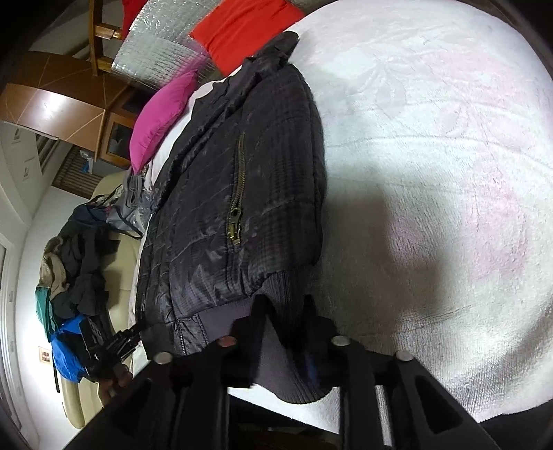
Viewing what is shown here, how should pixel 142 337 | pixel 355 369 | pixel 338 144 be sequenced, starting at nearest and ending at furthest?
1. pixel 355 369
2. pixel 338 144
3. pixel 142 337

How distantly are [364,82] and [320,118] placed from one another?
0.06 meters

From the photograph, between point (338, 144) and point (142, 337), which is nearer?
point (338, 144)

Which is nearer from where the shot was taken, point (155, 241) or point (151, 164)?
point (155, 241)

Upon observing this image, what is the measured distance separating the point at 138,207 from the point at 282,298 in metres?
0.89

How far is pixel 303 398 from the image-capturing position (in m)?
0.10

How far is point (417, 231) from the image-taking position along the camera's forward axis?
3.94 inches

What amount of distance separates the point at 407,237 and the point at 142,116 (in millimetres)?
966

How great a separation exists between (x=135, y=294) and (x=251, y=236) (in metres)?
0.79

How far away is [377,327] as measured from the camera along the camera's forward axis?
0.343ft

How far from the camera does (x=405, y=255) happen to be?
103 millimetres

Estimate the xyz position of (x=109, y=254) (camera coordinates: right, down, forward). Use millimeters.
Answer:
(-743, 48, 707)

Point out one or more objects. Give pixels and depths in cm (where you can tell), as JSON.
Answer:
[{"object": "magenta pillow", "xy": [162, 114], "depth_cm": 53.5}, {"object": "red pillow", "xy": [241, 27]}, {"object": "black quilted jacket", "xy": [225, 190], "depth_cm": 19.4}, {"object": "ribbed band", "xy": [276, 363]}]

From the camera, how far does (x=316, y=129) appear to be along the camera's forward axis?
162 millimetres

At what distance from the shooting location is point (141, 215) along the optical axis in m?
0.75

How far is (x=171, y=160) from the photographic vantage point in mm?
392

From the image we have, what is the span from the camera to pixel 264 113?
0.19 m

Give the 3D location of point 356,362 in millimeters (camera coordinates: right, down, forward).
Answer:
(27, 42, 64)
